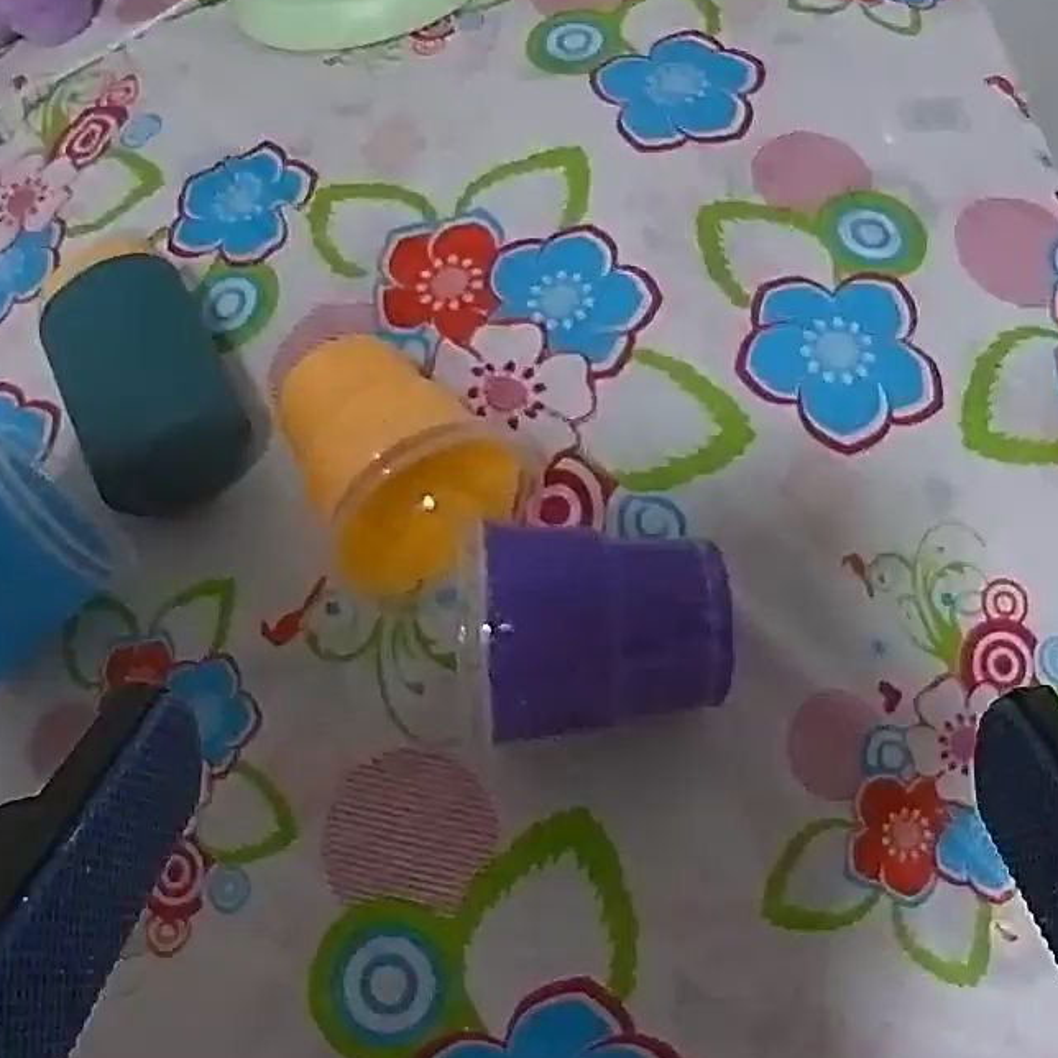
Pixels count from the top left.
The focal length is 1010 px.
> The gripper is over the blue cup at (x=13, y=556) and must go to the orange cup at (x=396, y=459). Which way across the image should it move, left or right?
right
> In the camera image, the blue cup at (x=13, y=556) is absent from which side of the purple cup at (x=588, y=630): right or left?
right
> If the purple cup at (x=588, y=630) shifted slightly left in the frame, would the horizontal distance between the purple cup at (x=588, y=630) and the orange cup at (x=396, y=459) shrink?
yes
